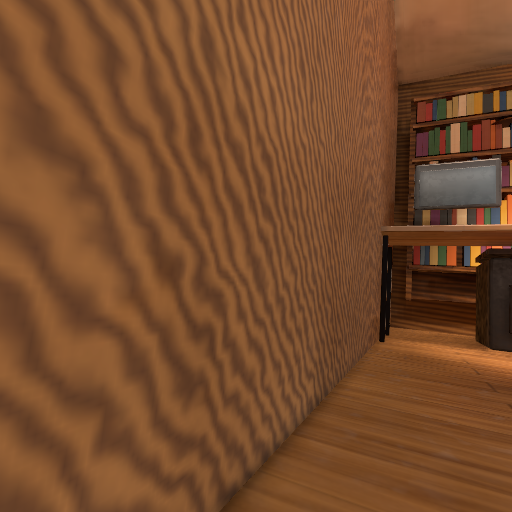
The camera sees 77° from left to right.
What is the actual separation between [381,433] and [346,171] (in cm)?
71.7

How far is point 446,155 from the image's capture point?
10.122 ft

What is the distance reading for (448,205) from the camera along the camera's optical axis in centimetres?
235.7

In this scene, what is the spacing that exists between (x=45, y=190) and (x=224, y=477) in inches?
14.14

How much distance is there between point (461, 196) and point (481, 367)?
1380 mm

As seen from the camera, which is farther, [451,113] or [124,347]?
[451,113]

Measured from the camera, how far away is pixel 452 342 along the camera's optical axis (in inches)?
94.49

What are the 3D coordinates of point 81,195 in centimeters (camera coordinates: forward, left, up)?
(20.3, 11.1, 3.8)

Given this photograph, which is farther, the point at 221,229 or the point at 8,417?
the point at 221,229

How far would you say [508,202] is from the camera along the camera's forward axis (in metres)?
2.804

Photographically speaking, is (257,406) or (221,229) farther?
(257,406)

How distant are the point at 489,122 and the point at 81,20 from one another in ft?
12.212

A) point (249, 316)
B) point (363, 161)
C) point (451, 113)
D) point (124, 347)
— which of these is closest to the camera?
point (124, 347)

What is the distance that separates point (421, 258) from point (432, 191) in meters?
0.840

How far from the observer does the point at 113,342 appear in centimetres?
22.7

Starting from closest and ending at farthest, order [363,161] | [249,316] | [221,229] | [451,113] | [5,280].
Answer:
[5,280], [221,229], [249,316], [363,161], [451,113]

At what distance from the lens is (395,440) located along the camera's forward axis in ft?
1.937

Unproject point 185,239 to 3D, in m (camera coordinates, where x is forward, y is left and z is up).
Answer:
(0.297, 0.065, 0.015)

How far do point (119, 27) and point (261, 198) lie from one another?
0.836ft

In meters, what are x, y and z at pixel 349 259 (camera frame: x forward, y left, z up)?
(1.084, -0.317, -0.012)

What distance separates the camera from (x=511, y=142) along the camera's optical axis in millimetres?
2856

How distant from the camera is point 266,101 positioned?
17.75 inches

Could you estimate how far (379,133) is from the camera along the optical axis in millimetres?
1898
